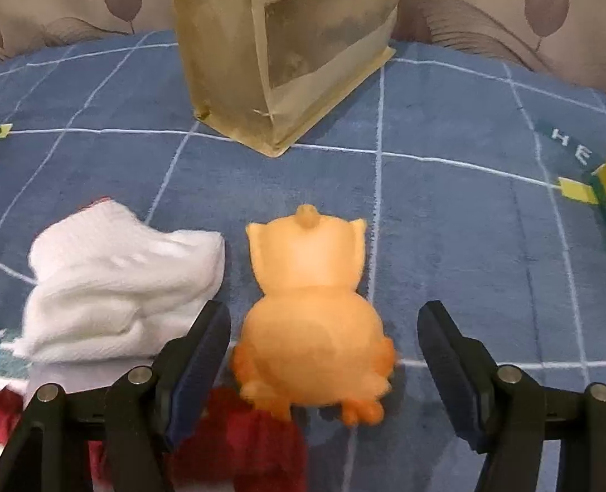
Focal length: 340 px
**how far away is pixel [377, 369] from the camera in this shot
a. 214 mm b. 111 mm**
b.

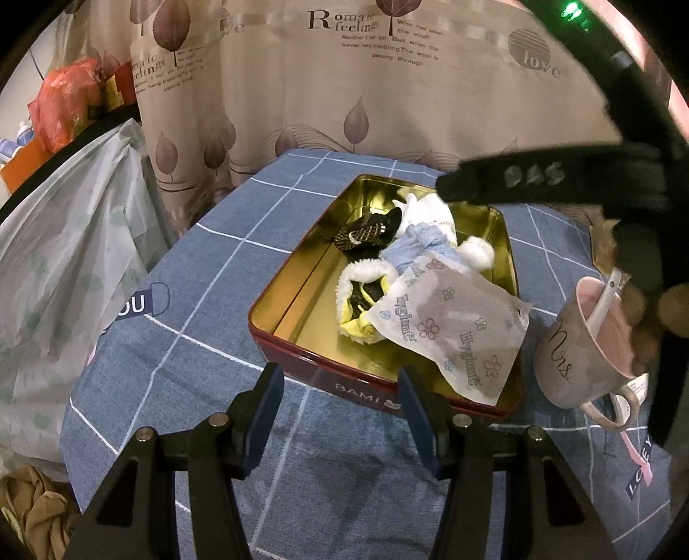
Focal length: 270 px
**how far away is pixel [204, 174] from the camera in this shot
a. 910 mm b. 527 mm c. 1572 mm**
b.

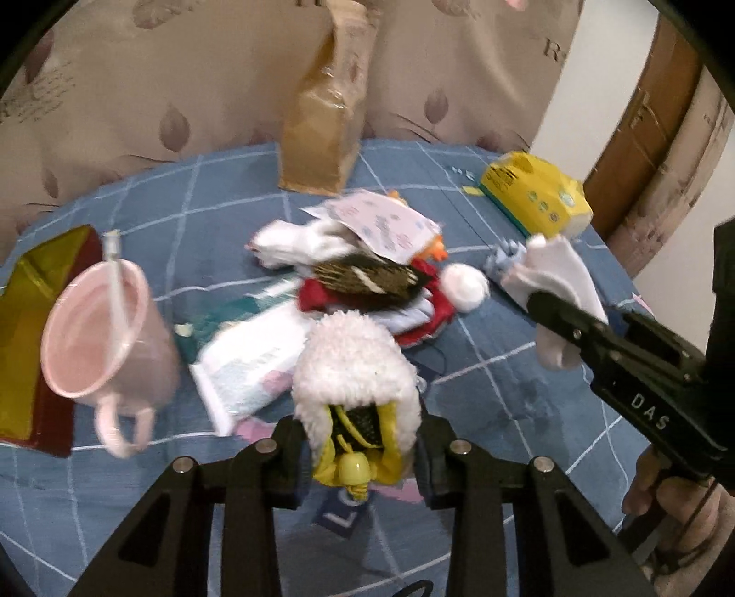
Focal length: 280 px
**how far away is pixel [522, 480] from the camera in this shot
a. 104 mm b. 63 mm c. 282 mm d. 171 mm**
b.

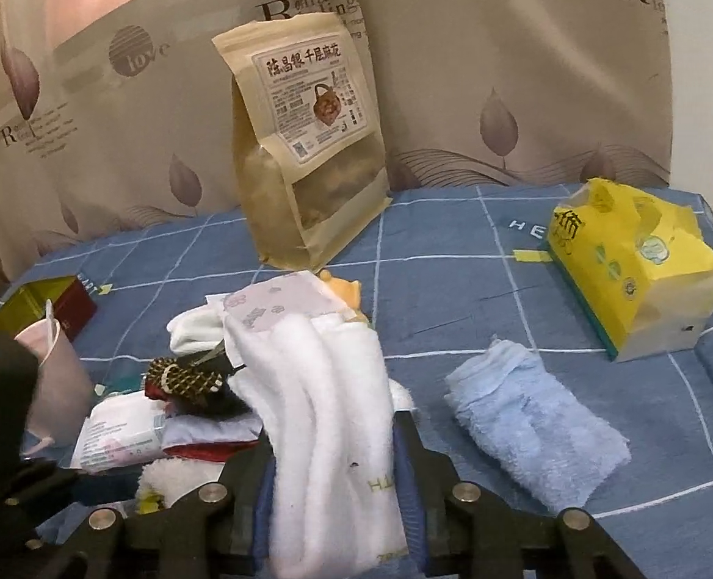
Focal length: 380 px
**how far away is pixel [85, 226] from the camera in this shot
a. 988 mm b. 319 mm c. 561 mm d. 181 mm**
c.

